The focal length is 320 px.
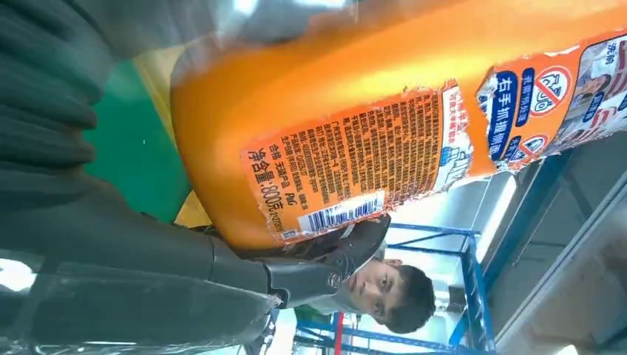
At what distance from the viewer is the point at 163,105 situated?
0.41m

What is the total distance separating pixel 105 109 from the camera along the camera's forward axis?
335 millimetres

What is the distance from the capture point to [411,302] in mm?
764

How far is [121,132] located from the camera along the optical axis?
359 mm

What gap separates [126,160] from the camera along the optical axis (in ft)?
1.21

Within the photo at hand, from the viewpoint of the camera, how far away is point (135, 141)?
380mm

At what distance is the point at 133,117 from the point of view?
37.4 cm
